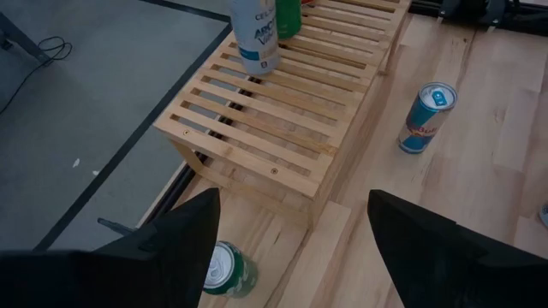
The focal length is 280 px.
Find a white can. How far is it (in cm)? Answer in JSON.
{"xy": [261, 43], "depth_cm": 34.6}
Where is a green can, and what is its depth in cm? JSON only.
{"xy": [292, 26], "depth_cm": 42.4}
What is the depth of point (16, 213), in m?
1.58
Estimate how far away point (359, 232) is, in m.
0.45
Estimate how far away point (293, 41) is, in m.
0.44
